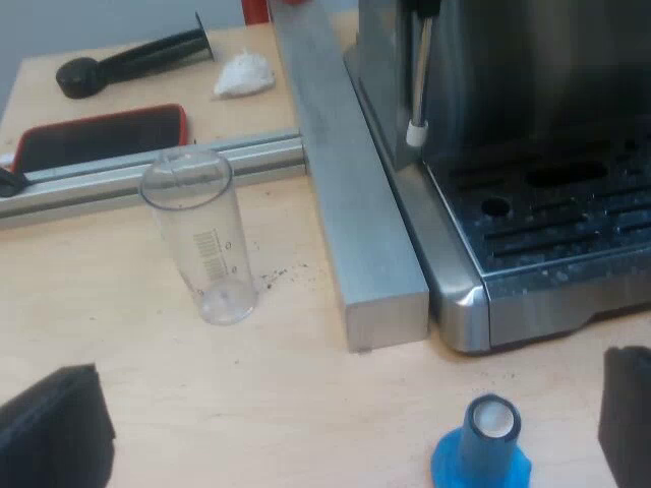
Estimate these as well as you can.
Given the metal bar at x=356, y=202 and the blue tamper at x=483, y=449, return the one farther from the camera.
It's the metal bar.
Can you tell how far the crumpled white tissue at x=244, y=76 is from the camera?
It's 23 inches away.
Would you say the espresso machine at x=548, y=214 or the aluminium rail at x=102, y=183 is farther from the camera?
The aluminium rail is farther.
